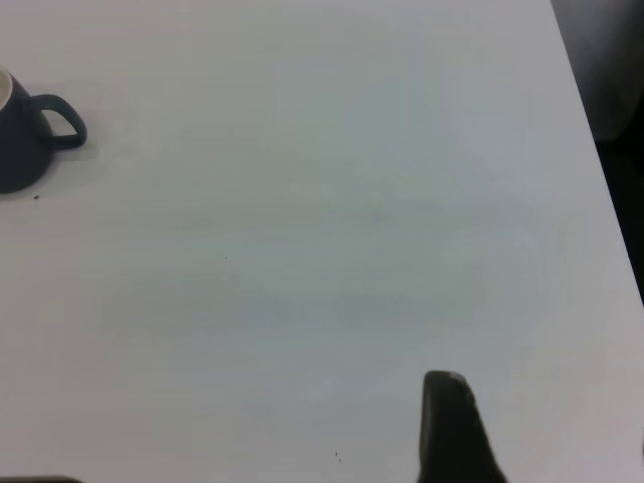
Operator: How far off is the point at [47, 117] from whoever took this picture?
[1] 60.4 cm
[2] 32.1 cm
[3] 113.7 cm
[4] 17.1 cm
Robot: 1
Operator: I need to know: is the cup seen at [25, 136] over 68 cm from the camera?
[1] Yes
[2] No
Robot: 2
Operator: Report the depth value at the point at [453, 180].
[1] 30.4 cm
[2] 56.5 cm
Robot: 2
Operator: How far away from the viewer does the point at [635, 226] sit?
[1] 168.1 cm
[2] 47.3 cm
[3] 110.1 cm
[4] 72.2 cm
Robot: 4
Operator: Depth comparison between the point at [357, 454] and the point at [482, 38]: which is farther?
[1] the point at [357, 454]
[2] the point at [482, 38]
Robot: 2
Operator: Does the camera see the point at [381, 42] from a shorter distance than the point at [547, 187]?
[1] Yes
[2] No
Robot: 2
